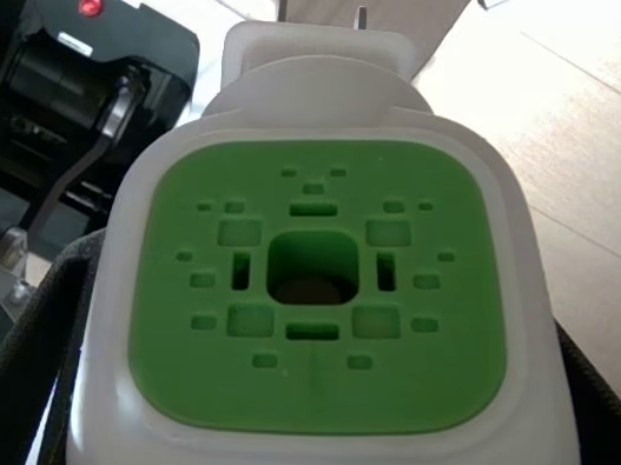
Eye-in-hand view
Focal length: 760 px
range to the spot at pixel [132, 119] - 0.933 metres.
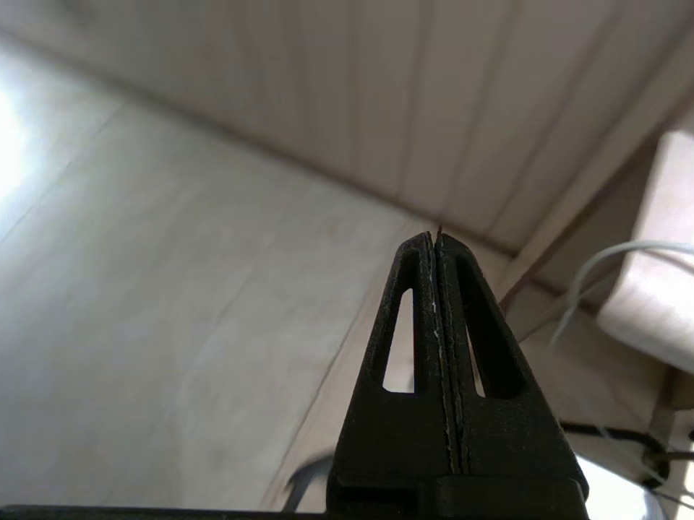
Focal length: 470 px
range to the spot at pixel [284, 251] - 1.163 metres.
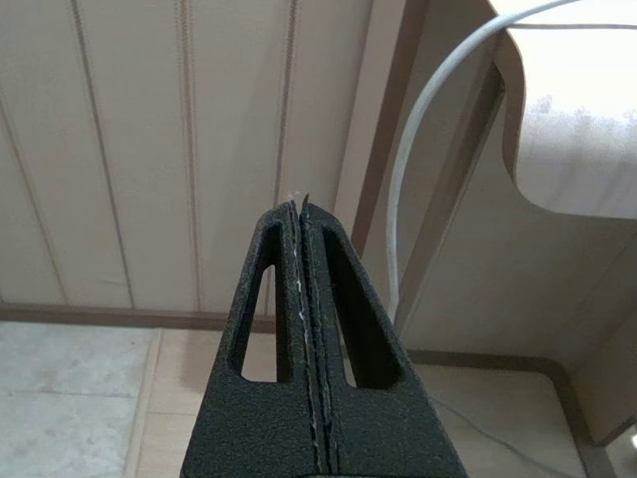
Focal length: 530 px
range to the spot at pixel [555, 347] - 0.938 metres.
